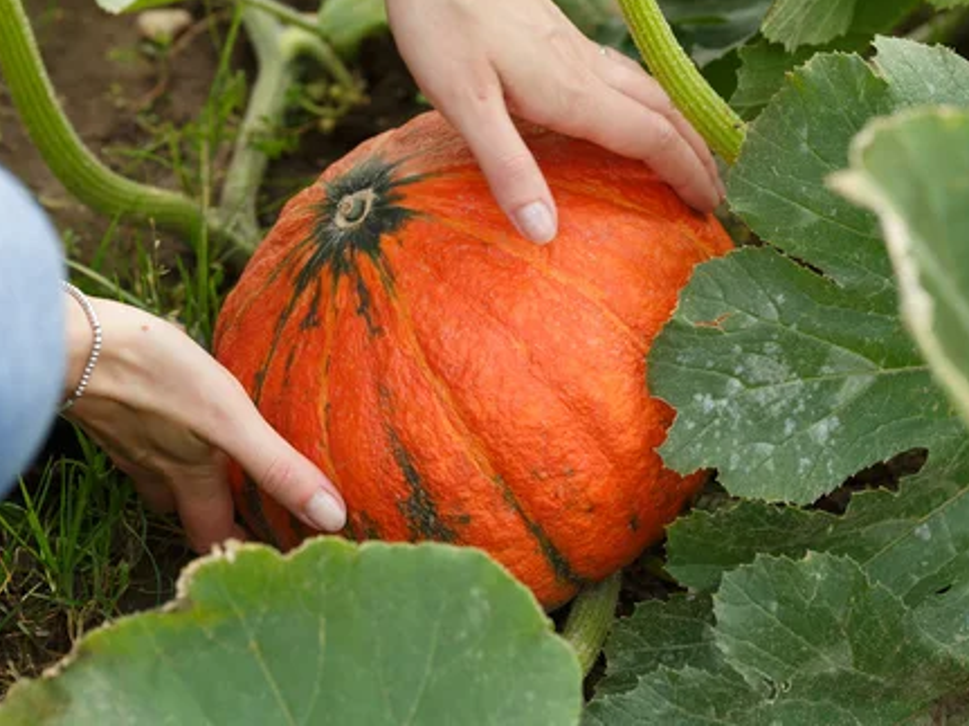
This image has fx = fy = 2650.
Estimate the true distance between the orange pumpkin near <473, 354> and the large pumpkin leaf near <808, 304>. (Unit: centimetres) Answer: 14.3 centimeters
Estimate the true distance between the green vine stem near <57, 120> and the silver bracelet near <93, 345>. (Unit: centimetres) Answer: 33.3 centimeters
Estimate the true distance between pixel <549, 77> and pixel <225, 239>. (Unit: centimetres) Answer: 33.8 centimeters
Estimate the true distance between pixel <315, 405> and pixel <538, 569>. (Unit: centimetres) Answer: 12.1 centimeters
Please report the distance between the lens and the silver bracelet. (Unit: centimetres) Answer: 107.0 centimeters
How far back from the lens is the green vine stem near <57, 120>? (Unit: centimetres) Answer: 138.1 centimeters
